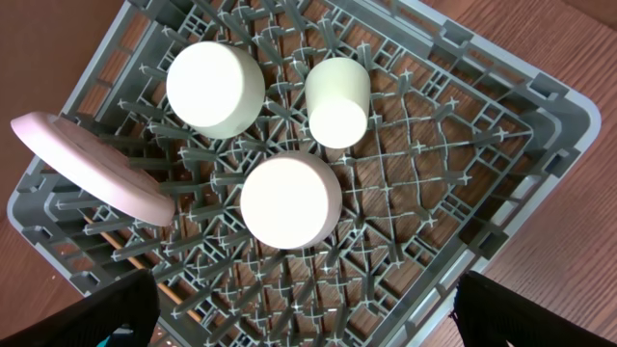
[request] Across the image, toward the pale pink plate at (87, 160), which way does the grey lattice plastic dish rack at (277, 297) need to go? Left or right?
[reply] Left.
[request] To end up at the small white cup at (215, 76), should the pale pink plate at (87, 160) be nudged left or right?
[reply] Right.
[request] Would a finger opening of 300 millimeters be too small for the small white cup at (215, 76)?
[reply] No.
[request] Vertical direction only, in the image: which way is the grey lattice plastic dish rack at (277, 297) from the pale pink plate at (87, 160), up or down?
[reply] Down.
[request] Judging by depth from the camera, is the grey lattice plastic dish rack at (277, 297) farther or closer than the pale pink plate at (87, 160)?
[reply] Farther.
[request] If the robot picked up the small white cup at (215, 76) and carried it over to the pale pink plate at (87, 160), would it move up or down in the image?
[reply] Down.
